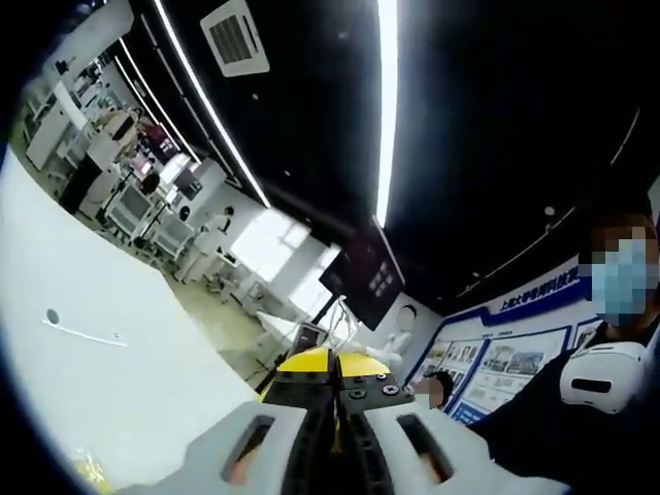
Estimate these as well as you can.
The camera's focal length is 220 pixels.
estimated 3D distance, the spot at [203, 411] to the spot at [513, 293] (meters): 2.9
estimated 3D distance, the spot at [441, 133] to the spot at [230, 305] (meters): 4.7
estimated 3D distance, the spot at [462, 149] to the spot at [289, 218] (meters): 4.8
the spot at [462, 149] range from camera (meters): 1.6
